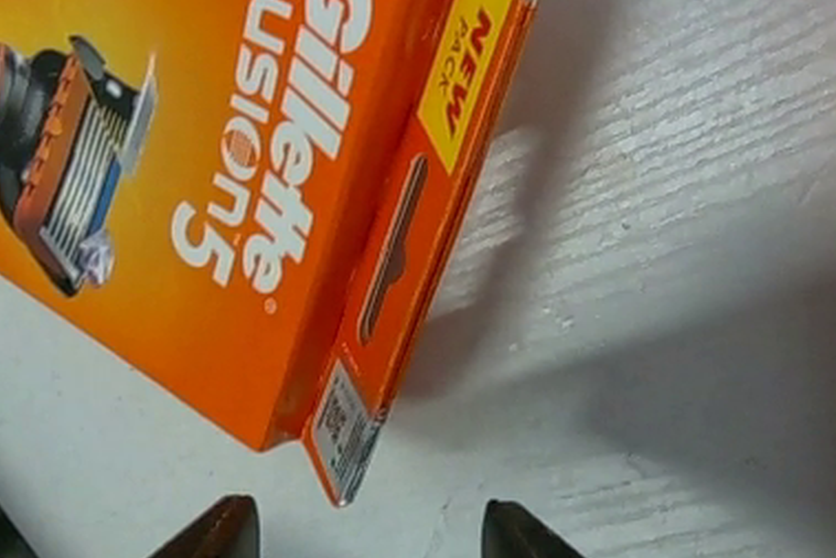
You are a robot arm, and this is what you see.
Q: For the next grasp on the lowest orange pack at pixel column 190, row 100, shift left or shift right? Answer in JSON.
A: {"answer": "left"}
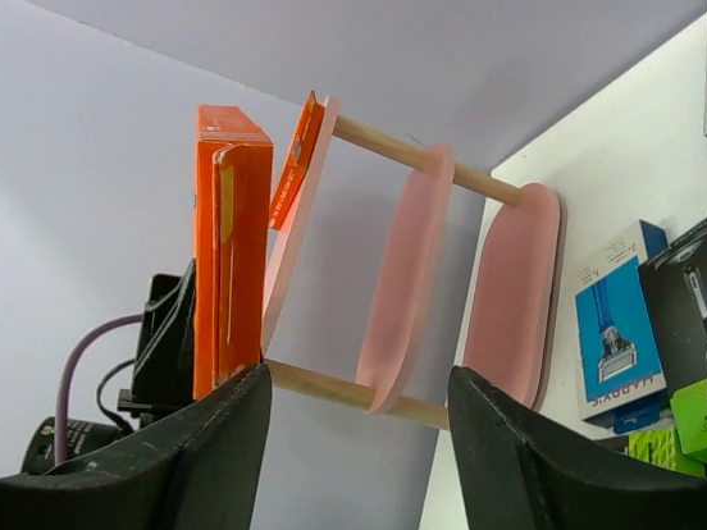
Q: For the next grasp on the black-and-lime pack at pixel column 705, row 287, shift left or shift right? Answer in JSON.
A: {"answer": "right"}
